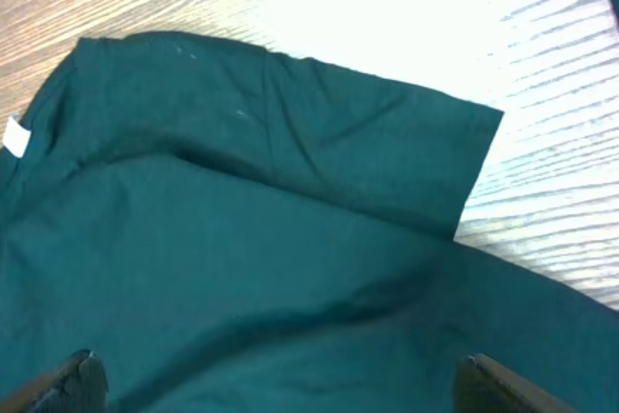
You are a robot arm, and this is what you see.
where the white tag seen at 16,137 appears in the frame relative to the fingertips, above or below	Above.
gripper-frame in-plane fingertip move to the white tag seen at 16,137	Left 0.22 m, then down 0.04 m.
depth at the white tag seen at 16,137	0.39 m.
